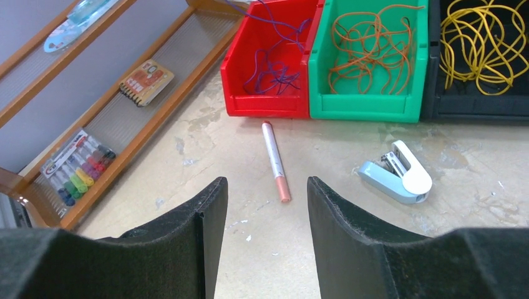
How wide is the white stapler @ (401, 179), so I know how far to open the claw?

4.5 cm

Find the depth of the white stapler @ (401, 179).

26.8 cm

